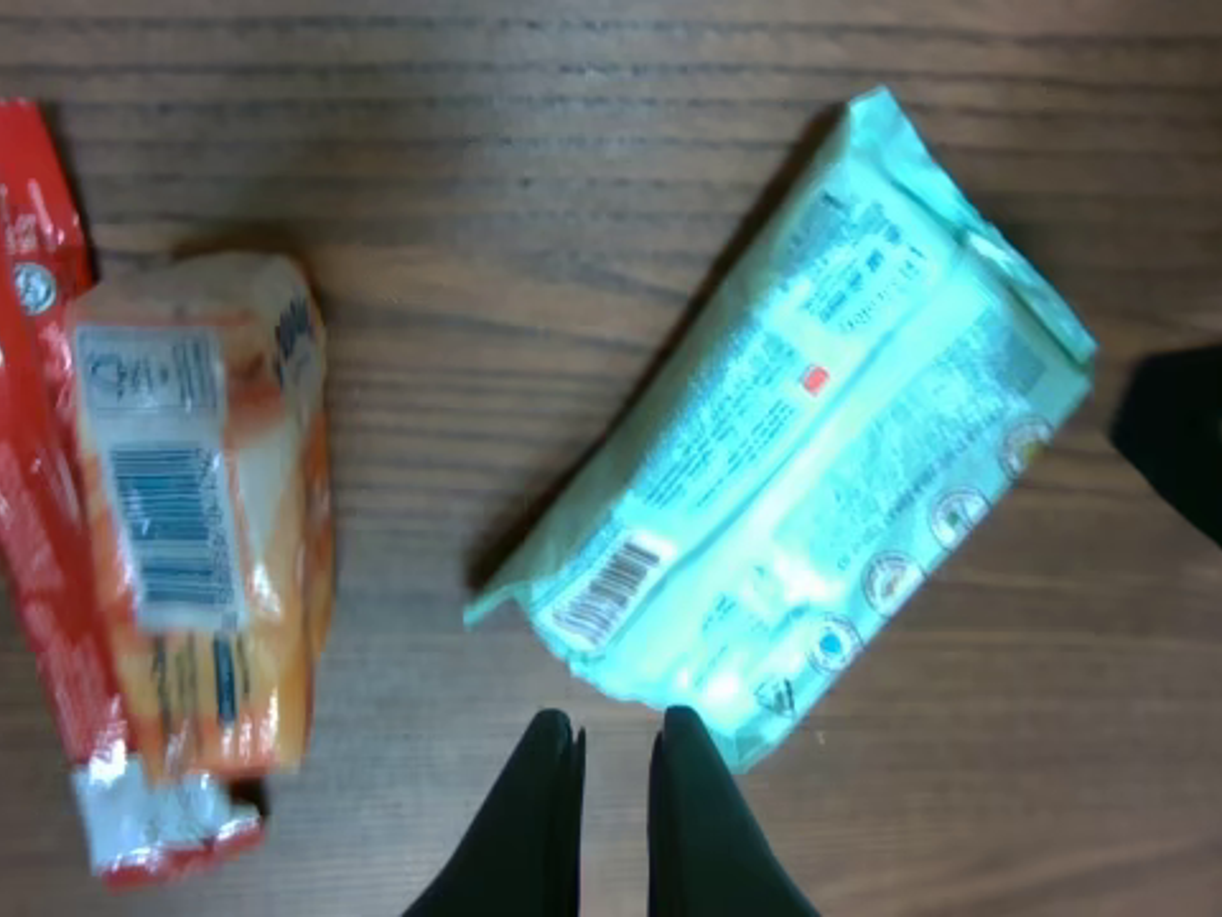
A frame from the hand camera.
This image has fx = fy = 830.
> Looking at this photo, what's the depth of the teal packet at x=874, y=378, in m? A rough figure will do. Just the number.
0.16
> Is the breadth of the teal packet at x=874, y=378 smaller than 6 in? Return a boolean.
true
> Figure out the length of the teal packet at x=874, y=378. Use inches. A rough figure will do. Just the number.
5
